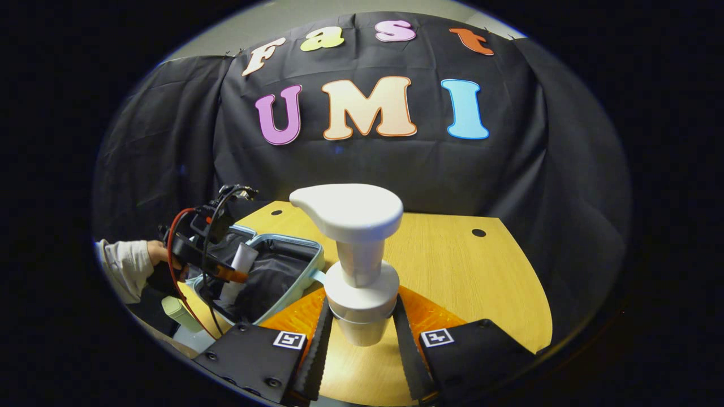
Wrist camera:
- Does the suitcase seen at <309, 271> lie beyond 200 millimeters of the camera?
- yes
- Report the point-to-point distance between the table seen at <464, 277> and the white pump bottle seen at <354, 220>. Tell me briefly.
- 442 millimeters
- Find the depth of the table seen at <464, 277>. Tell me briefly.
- Depth: 369 millimeters.
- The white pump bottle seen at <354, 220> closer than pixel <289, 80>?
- yes
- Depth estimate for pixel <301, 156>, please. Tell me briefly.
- About 718 millimeters from the camera.
